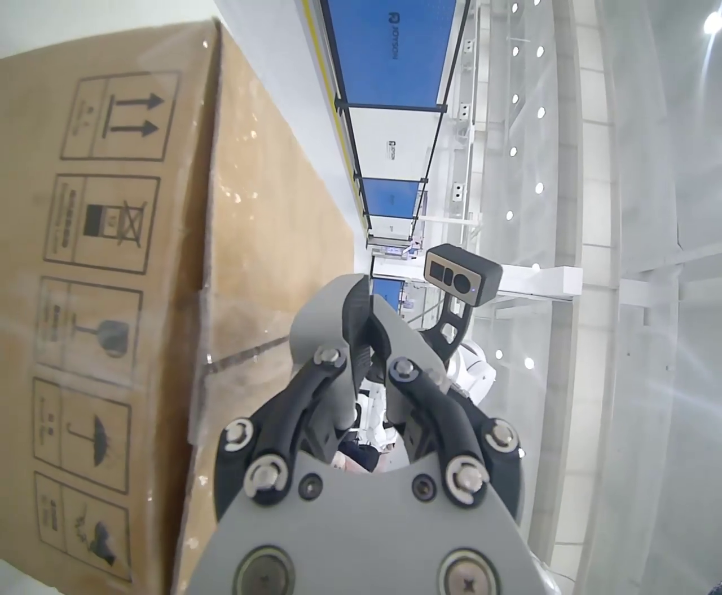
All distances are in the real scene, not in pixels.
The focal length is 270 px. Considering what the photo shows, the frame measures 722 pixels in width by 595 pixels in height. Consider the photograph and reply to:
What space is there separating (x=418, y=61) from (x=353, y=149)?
4.795 feet

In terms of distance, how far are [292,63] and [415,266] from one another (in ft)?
22.480

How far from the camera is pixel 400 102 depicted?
104.83 inches

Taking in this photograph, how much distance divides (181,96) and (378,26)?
2.753 m

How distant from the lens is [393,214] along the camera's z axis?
5.542 m

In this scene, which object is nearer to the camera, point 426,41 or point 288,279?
point 288,279

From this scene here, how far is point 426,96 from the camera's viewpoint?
2.553m

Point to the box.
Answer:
[102,280]

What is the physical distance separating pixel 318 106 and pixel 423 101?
1063 millimetres

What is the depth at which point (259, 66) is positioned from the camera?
138.6cm

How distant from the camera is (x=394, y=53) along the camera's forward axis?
7.087ft

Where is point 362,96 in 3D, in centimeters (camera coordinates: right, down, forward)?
(-5.3, -203.5, 265.0)

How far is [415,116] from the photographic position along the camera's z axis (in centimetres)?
282.6

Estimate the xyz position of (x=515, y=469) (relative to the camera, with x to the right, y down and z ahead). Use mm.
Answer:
(38, 45, 67)

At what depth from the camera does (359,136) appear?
3.246 metres

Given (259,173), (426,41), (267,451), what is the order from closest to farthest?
(267,451), (259,173), (426,41)

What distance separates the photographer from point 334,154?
9.870 ft

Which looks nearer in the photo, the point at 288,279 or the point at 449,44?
the point at 288,279
